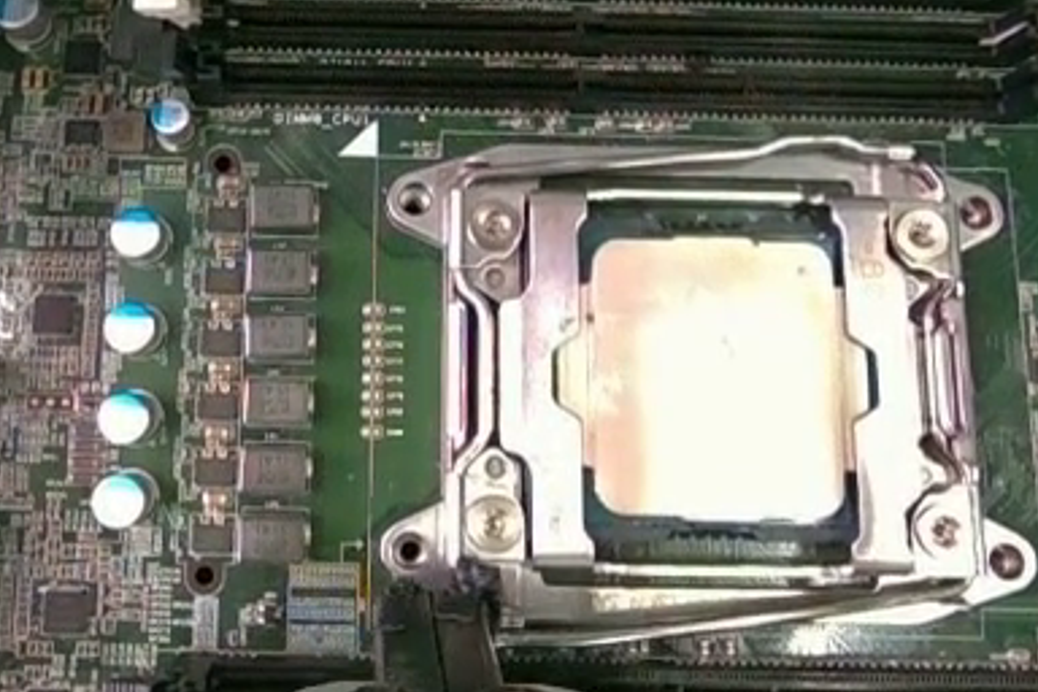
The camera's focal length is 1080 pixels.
- To grab the steel-framed socket from the side while staying clear of the square silver-topped cpu, approach from its left or right side, camera's view?
(A) right
(B) left
- B
- Suppose the steel-framed socket stays put and the square silver-topped cpu gets nudged away from it. Seen from the camera, does the square silver-topped cpu slide left or right?
(A) left
(B) right
- B
